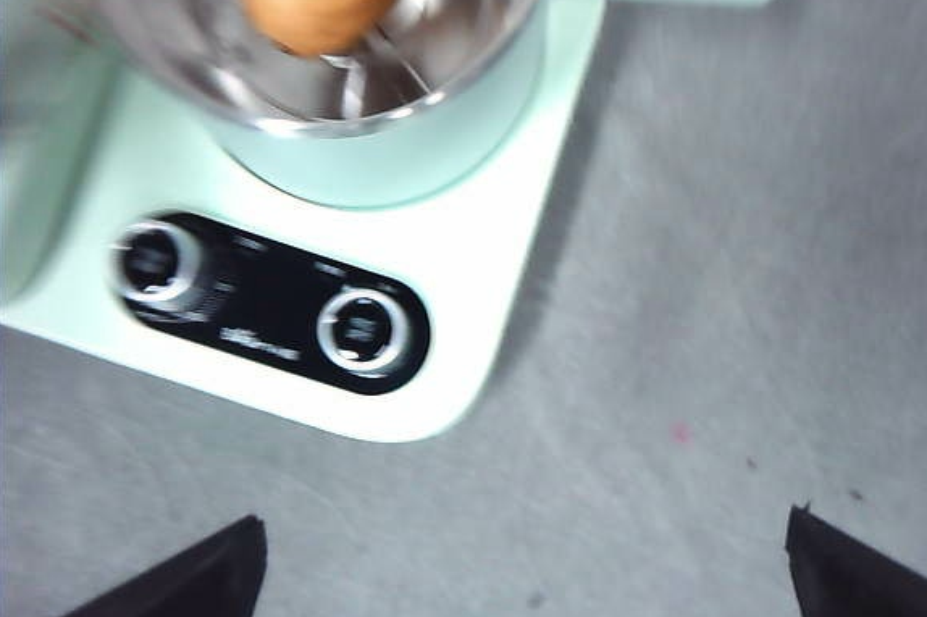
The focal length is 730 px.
[INFO] L/R of the orange-brown potato seen at <314, 16> w.r.t. gripper: left
[INFO] L/R of the mint-green steamer pot seen at <375, 126> w.r.t. gripper: left
[INFO] end effector to the orange-brown potato seen at <314, 16> axial: 166 millimeters
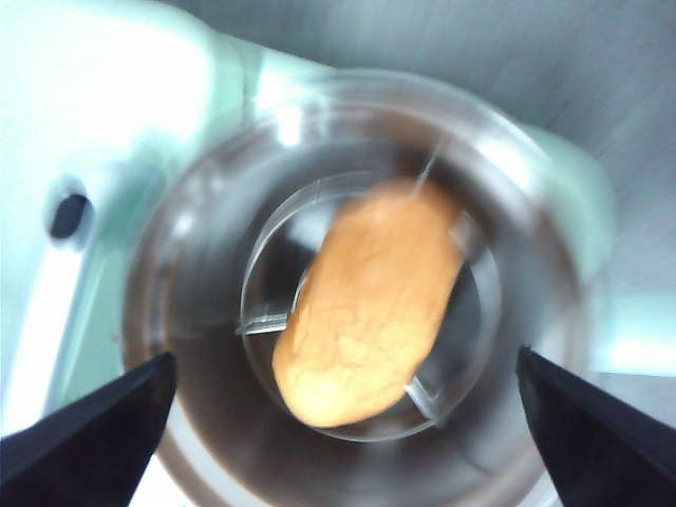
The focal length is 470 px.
[INFO] end effector to the potato seen at <362, 327> axial: 61 millimeters
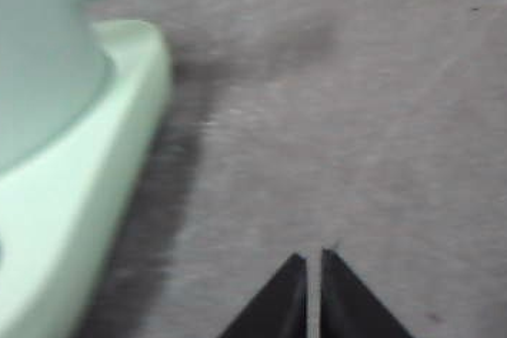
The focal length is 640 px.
[INFO] end effector to the mint-green small steamer seen at <2, 114> axial: 167 millimeters
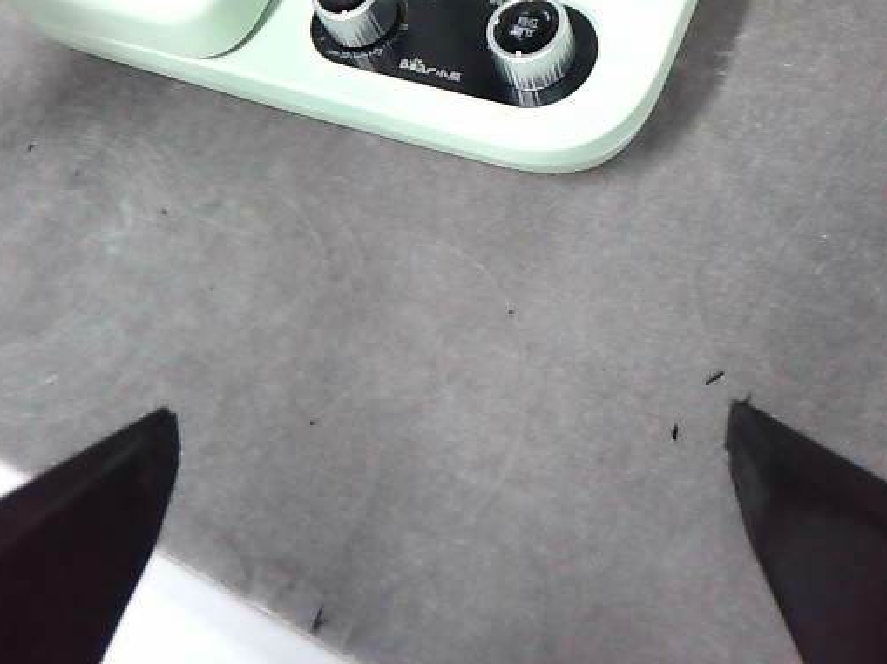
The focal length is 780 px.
[INFO] end effector to the knob seen at <530, 37> axial: 211 millimeters
